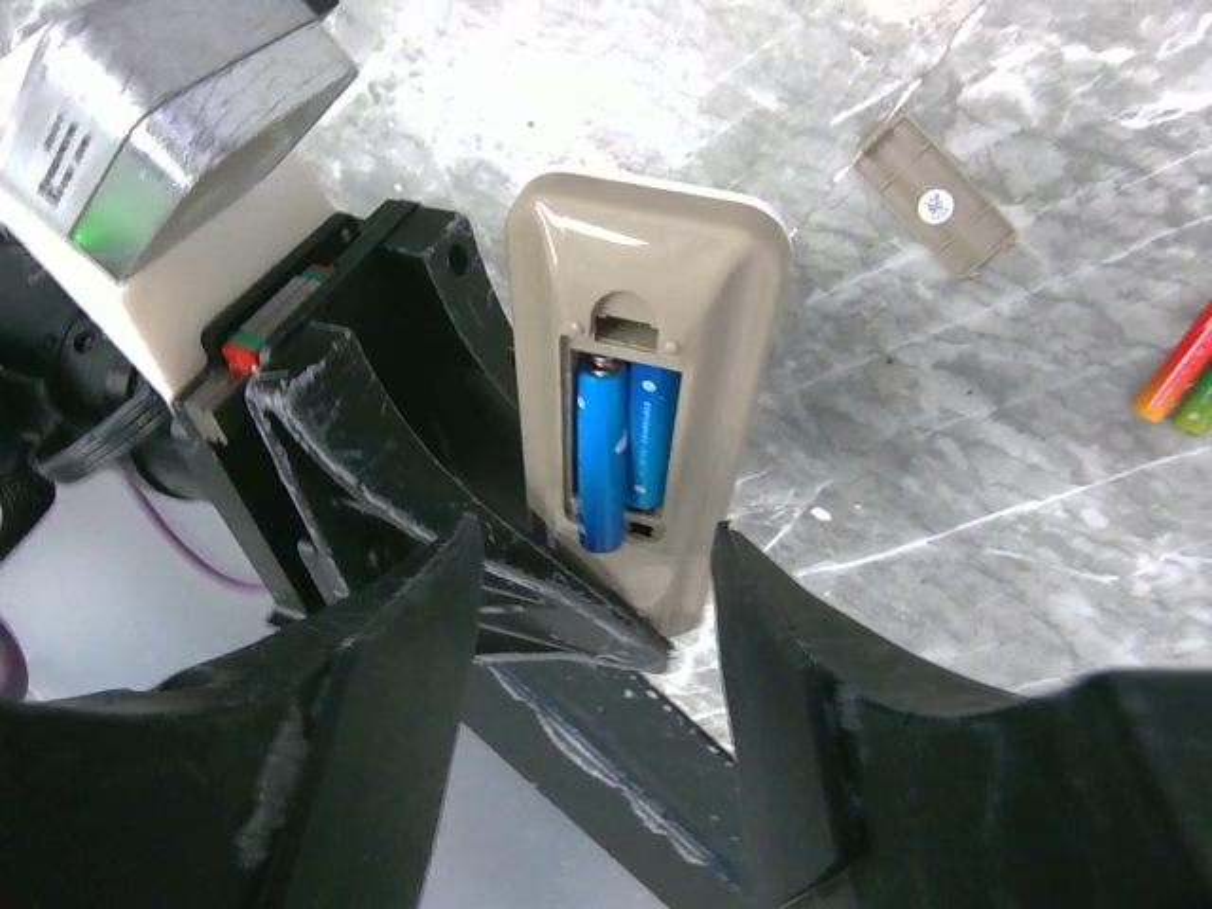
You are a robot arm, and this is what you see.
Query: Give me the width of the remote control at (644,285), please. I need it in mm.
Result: My estimate is 48mm.
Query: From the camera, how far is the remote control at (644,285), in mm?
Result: 124mm, roughly.
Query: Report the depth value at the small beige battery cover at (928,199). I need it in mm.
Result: Approximately 253mm.
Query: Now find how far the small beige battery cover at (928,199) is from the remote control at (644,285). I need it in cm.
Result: 17.5cm or so.
